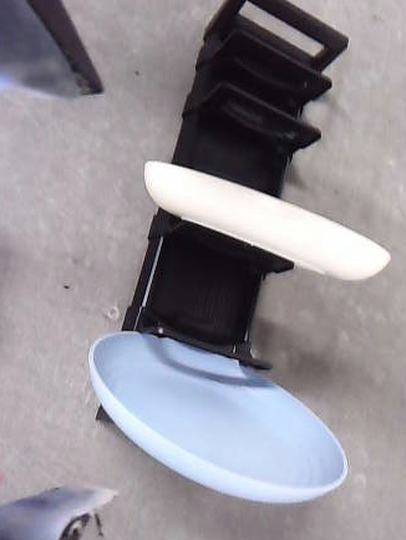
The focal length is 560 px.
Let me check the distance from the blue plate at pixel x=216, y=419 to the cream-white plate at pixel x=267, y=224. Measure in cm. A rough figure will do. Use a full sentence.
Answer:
The 3D distance between the blue plate at pixel x=216, y=419 and the cream-white plate at pixel x=267, y=224 comes to 17 cm.
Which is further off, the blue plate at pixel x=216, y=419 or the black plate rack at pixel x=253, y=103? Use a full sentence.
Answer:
Looking at the blue plate at pixel x=216, y=419 and the black plate rack at pixel x=253, y=103, the one further back is the black plate rack.
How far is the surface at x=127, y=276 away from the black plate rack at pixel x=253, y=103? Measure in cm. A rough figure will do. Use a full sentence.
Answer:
The direct distance between the surface at x=127, y=276 and the black plate rack at pixel x=253, y=103 works out to 19 cm.
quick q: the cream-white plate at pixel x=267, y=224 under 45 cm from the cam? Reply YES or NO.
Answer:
YES.
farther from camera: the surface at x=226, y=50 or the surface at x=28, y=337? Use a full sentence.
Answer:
Between the surface at x=226, y=50 and the surface at x=28, y=337, the one lying at greater depth is the surface at x=226, y=50.
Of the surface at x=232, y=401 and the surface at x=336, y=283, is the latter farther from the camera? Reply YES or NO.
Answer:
YES.
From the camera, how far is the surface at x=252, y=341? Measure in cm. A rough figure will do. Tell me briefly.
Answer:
The surface at x=252, y=341 is at a depth of 53 cm.
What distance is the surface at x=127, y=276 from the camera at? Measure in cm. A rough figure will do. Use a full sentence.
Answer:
The photo places the surface at x=127, y=276 at a depth of 49 cm.
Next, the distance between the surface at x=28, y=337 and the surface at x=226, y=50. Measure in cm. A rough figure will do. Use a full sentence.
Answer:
Measured in 3D, the distance from the surface at x=28, y=337 to the surface at x=226, y=50 is 31 cm.
